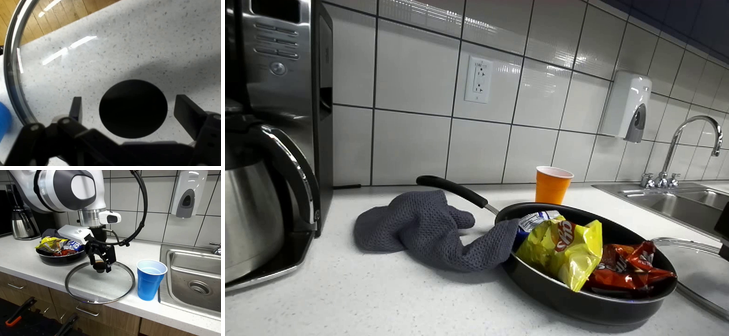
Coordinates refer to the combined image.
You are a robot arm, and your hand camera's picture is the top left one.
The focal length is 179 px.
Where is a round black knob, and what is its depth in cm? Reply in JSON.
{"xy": [133, 108], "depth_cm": 15.2}
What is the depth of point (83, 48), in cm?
20.1
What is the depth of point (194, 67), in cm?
20.3
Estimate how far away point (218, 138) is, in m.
0.086
